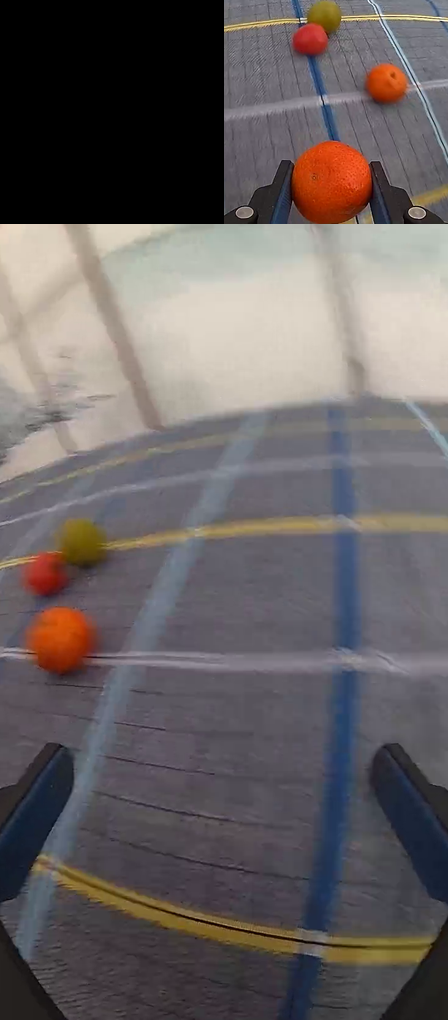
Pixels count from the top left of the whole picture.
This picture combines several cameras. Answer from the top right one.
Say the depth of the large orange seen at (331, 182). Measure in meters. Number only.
0.093
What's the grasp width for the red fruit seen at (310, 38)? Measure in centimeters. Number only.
3.6
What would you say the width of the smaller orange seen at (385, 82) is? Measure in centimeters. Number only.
4.1
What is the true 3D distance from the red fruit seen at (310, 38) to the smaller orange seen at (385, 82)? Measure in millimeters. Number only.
82
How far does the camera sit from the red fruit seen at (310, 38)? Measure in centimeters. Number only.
22.2
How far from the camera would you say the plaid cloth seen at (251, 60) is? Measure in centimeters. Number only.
22.9
